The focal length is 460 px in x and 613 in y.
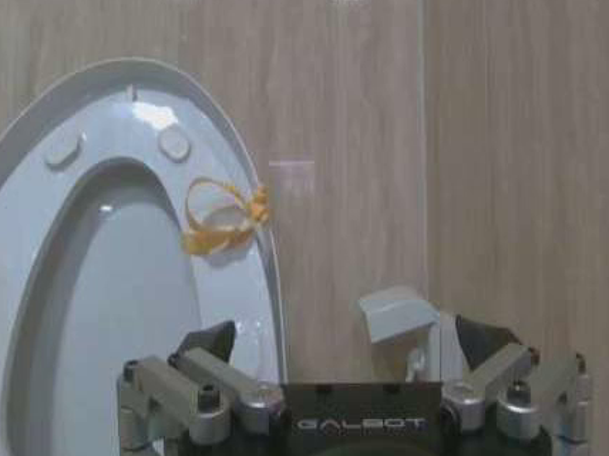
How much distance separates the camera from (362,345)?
852 mm

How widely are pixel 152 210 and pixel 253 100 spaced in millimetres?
319

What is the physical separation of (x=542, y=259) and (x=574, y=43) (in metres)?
0.196

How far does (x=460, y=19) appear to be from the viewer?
0.768 m

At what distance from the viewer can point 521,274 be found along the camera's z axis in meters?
0.605

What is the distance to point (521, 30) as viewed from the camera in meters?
0.582

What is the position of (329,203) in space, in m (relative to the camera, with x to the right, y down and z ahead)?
(0.048, -0.035, 0.856)

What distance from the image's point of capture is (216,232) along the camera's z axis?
0.536 meters

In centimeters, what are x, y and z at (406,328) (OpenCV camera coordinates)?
(16.4, 12.0, 73.9)

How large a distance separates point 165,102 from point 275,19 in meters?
0.336

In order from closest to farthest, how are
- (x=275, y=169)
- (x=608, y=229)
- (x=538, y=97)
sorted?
(x=608, y=229) < (x=538, y=97) < (x=275, y=169)

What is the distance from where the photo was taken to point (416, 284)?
866 millimetres

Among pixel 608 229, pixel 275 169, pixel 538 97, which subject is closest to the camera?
pixel 608 229

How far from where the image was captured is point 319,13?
861 millimetres

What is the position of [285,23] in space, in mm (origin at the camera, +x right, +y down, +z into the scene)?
(-35, -289, 854)

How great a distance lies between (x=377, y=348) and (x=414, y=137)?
1.013ft

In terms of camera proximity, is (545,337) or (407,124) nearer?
(545,337)

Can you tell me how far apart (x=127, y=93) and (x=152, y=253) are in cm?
15.9

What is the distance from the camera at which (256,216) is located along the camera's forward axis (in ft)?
1.725

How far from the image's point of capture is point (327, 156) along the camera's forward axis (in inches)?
33.77

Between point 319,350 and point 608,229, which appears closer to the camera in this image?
point 608,229

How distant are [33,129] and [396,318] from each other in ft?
1.780

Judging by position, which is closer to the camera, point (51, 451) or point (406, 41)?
point (51, 451)
